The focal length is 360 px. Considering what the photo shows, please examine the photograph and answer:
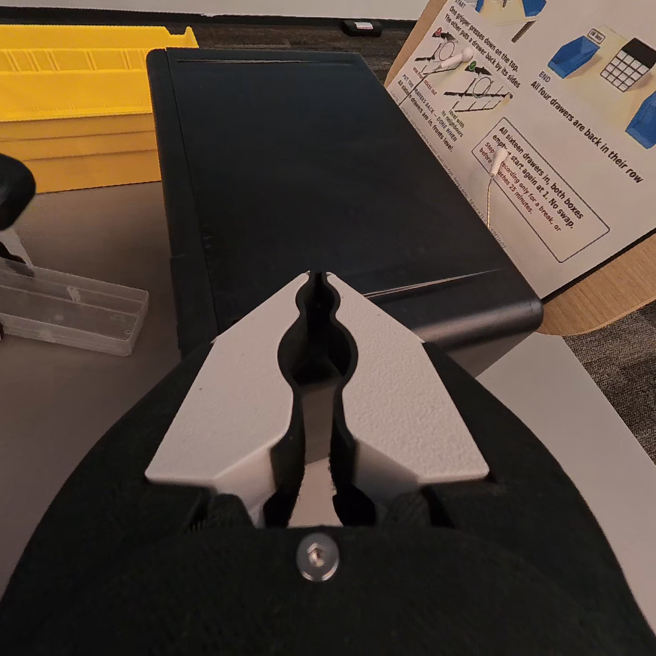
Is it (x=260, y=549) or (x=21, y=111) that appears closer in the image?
(x=260, y=549)

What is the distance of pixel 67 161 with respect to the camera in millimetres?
403

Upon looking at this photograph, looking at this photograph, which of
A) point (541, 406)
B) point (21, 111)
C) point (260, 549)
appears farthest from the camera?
point (21, 111)

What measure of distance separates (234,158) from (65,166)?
35.3 cm

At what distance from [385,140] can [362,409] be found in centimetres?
19.6

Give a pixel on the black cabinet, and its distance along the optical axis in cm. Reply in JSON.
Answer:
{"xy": [312, 166], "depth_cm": 19.5}

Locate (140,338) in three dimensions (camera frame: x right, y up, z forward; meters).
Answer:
(-0.188, -0.010, 0.356)

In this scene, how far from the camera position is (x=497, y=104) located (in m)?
0.282

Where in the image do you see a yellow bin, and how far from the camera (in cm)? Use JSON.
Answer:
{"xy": [57, 101], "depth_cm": 50.0}

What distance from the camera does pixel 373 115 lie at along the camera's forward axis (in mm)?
230

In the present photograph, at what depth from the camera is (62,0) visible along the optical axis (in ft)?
6.429

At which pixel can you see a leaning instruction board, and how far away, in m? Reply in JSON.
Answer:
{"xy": [589, 64], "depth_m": 0.229}

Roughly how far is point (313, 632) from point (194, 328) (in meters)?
0.110

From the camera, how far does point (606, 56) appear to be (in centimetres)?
22.1

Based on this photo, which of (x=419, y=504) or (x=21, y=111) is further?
(x=21, y=111)

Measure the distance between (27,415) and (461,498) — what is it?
0.375 meters

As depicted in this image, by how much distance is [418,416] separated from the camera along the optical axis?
3.03 inches

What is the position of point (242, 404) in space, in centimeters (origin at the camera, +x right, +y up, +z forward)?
(-1.9, -1.6, 7.9)

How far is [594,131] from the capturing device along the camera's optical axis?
0.751 feet

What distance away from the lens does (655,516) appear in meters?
0.347
